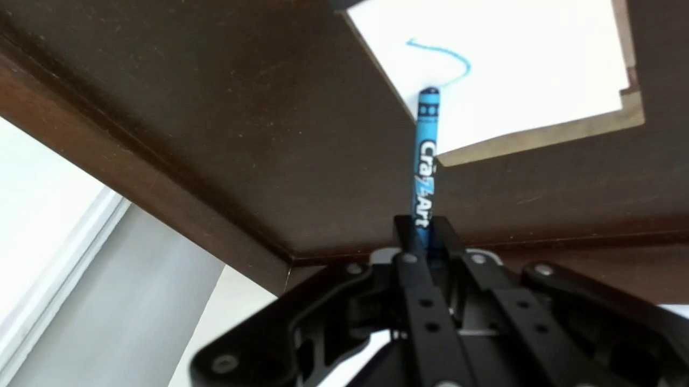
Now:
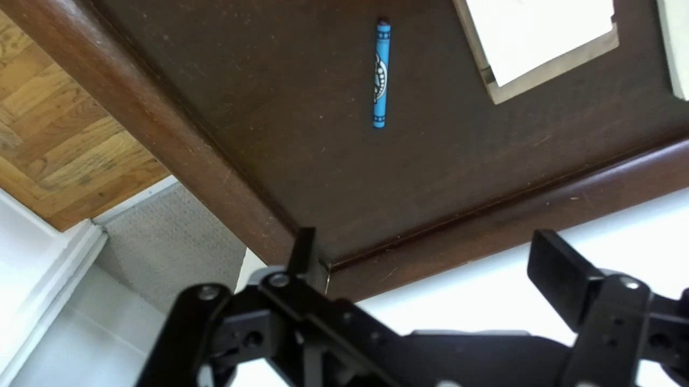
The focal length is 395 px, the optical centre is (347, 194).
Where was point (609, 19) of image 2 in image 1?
[618, 93]
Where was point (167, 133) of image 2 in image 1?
[73, 140]
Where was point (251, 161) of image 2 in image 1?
[183, 164]
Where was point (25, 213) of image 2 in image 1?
hidden
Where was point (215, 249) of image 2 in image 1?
hidden
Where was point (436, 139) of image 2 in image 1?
[385, 177]
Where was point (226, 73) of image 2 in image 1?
[122, 80]
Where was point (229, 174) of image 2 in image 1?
[157, 178]
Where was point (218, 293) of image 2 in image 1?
on the gripper
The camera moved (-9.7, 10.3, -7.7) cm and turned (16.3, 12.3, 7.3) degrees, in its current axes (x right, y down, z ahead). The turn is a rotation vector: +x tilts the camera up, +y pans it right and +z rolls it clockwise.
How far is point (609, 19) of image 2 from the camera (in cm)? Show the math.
Match in image 1: (618, 93)
Lens distortion: small
Corrected for the turn = (618, 93) rotated by (-16.3, -12.3, -7.3) degrees = (495, 188)
Disparity in y = 188 - 19 = 169 px
Pixels from centre = 188 - 194 = -6 px
Depth = (focal length * move down - pixels from centre * move ahead) / disparity = (395 * 10.3 - (-6) * (-7.7)) / 169 = (4068.5 - 46.2) / 169 = 4022.3 / 169 = 23.8 cm
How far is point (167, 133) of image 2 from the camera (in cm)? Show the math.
Match in image 1: (73, 140)
Lens distortion: small
Corrected for the turn = (73, 140) rotated by (-16.3, -12.3, -7.3) degrees = (-82, 304)
Disparity in x = -82 - 167 = -249 px
Pixels from centre = -82 - 347 = -429 px
Depth = (focal length * move right - pixels from centre * move ahead) / disparity = (395 * (-9.7) - (-429) * (-7.7)) / (-249) = (-3831.5 - 3303.3) / (-249) = -7134.8 / (-249) = 28.7 cm
